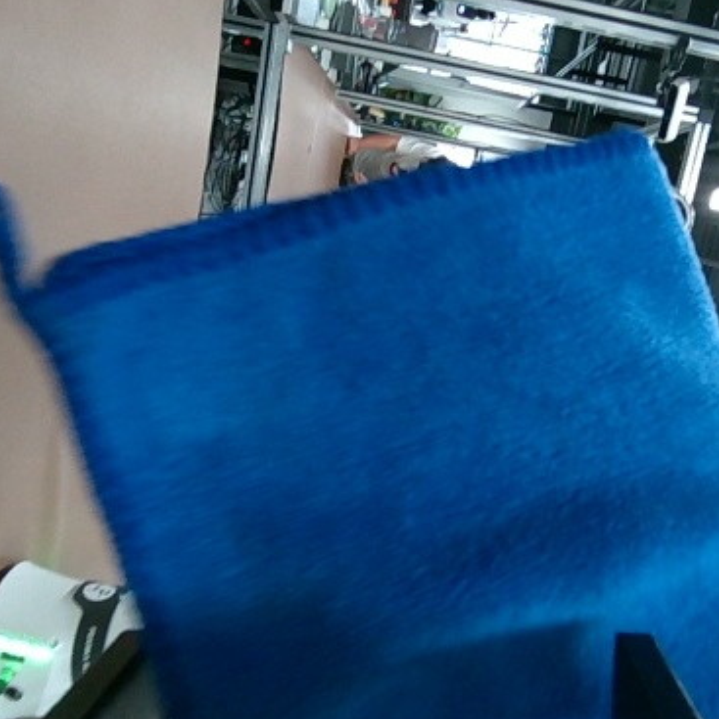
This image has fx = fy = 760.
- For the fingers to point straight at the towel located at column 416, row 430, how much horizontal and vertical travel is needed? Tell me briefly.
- 0.006 metres right and 0.055 metres up, roughly.
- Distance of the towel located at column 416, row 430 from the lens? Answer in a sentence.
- It's about 0.152 metres away.
